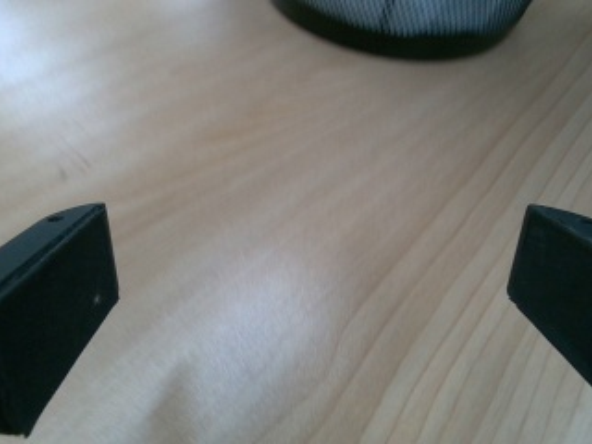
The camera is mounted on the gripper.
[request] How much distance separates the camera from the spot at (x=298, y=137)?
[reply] ~20.3 cm
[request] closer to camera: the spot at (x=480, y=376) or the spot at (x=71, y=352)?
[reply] the spot at (x=71, y=352)
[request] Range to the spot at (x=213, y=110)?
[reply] ~21.0 cm
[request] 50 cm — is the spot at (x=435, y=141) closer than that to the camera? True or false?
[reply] true
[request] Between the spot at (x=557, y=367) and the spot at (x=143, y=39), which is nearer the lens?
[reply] the spot at (x=557, y=367)
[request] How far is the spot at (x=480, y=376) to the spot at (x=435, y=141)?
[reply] ~11.8 cm
